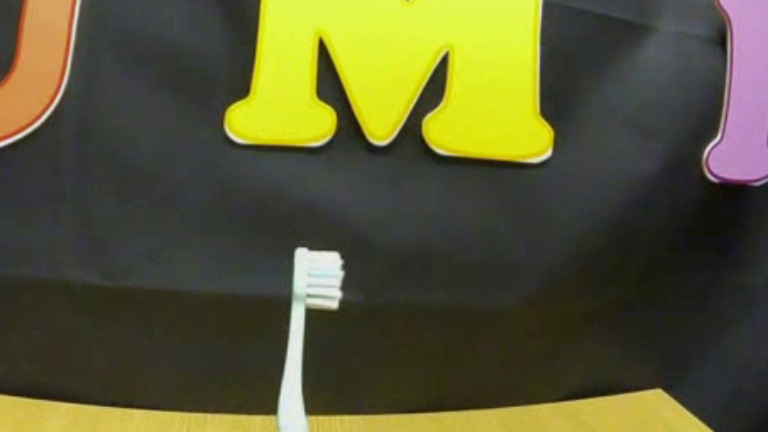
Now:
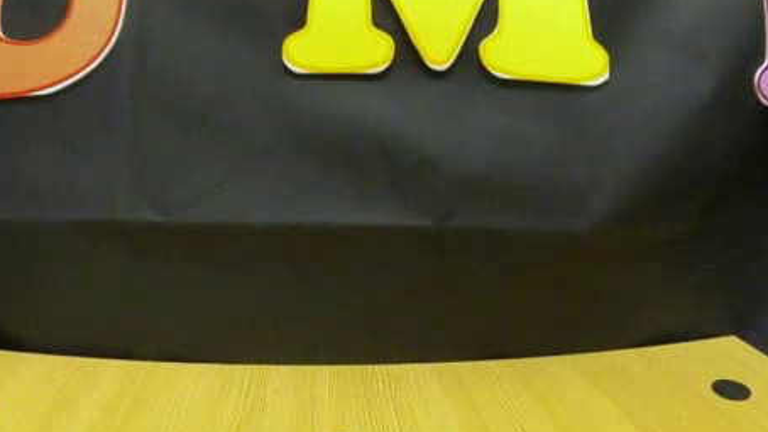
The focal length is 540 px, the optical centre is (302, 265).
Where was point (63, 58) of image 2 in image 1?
[9, 112]
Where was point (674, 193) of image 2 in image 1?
[606, 262]
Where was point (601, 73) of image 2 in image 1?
[544, 151]
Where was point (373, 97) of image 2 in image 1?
[313, 169]
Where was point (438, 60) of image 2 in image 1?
[380, 135]
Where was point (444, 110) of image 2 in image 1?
[383, 184]
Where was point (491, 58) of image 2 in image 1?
[433, 134]
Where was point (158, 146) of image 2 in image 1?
[100, 208]
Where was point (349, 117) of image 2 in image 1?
[288, 189]
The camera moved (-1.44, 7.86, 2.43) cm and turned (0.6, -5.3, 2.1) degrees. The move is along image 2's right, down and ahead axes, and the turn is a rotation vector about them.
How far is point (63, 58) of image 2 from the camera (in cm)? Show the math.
Match in image 1: (9, 112)
Lens distortion: too large to triangulate
Estimated depth ~ 48.2 cm
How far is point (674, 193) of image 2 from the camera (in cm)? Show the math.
Match in image 1: (606, 262)
Lens distortion: too large to triangulate
Estimated depth ~ 49.7 cm
